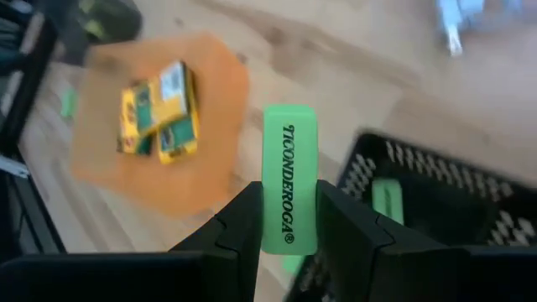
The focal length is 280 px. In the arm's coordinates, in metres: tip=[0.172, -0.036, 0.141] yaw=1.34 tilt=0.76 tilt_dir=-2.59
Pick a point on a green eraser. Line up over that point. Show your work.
Green eraser: pixel (289, 177)
Spot straight below the gripper: (293, 195)
Offset right in the image ≈ 0.003 m
Offset up in the image ≈ 0.007 m
Image right, in the arm's axes = (cos(yaw), sin(yaw)) = (cos(1.34), sin(1.34)) = (0.229, 0.973)
Image up, in the arm's axes = (-sin(yaw), cos(yaw)) = (-0.973, 0.229)
Move = offset right × image right + offset up × image up = 0.003 × (0.229, 0.973) + 0.007 × (-0.973, 0.229) = (-0.006, 0.005) m
Goal = tip + move = (0.172, -0.036) + (-0.006, 0.005) = (0.166, -0.031) m
Distance to move = √((-0.006)² + 0.005²) = 0.008 m
Lined up to begin with (within 0.02 m)? 0.008 < 0.02, so yes
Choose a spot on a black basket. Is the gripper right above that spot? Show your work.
Black basket: pixel (436, 193)
Spot straight below the gripper: (293, 195)
Offset right in the image ≈ 0.044 m
Offset up in the image ≈ 0.000 m
Image right, in the arm's axes = (cos(yaw), sin(yaw)) = (cos(1.34), sin(1.34)) = (0.229, 0.973)
Image up, in the arm's axes = (-sin(yaw), cos(yaw)) = (-0.973, 0.229)
Move = offset right × image right + offset up × image up = 0.044 × (0.229, 0.973) + 0.000 × (-0.973, 0.229) = (0.010, 0.043) m
Goal = tip + move = (0.172, -0.036) + (0.010, 0.043) = (0.182, 0.007) m
Distance to move = √(0.010² + 0.043²) = 0.044 m
Lined up (within 0.02 m)? 0.044 ≥ 0.02, so no
